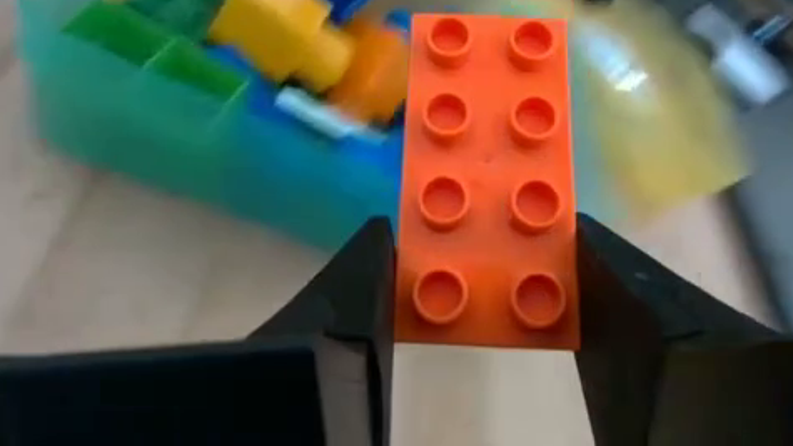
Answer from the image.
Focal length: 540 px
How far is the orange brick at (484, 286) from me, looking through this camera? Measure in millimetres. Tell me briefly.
In this image, the depth of the orange brick at (484, 286) is roughly 88mm.
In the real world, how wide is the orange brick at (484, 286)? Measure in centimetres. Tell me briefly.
A grasp on the orange brick at (484, 286) requires a jaw opening of about 2.9cm.
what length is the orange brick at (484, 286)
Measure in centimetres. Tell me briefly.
In real life, the orange brick at (484, 286) is about 5.9cm long.
